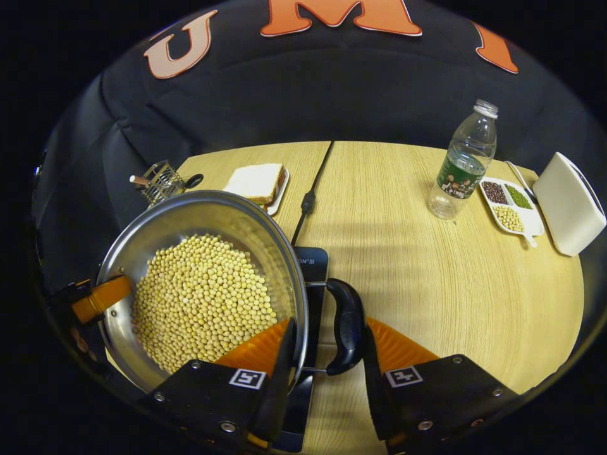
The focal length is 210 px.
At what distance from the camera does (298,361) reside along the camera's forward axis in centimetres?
9.6

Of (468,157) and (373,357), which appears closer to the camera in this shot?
(373,357)

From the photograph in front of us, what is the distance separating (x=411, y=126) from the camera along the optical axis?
34.2 centimetres

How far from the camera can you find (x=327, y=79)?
287mm

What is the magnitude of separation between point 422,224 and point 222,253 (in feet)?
0.81

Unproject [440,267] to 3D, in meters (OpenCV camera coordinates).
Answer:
(0.155, 0.052, 0.189)

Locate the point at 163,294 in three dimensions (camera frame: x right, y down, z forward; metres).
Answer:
(-0.162, 0.084, 0.178)

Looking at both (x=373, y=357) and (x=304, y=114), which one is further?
(x=304, y=114)

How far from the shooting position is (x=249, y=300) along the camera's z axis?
179mm

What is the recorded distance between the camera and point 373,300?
0.615 ft

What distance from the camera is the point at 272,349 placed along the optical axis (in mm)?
91

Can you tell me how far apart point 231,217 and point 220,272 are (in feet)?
0.22

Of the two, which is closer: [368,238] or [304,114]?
[368,238]

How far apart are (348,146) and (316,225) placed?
0.702ft

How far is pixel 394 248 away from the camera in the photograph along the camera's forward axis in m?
0.22

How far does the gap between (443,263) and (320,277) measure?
145mm

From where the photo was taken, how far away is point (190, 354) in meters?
0.14

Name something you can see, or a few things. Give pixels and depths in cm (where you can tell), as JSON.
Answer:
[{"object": "water bottle", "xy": [466, 161]}, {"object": "white box", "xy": [567, 202]}, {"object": "pot", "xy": [181, 218], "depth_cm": 19.7}, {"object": "cable", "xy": [308, 203]}, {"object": "cooktop", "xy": [312, 266], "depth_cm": 21.1}, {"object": "wire holder", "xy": [160, 181]}]
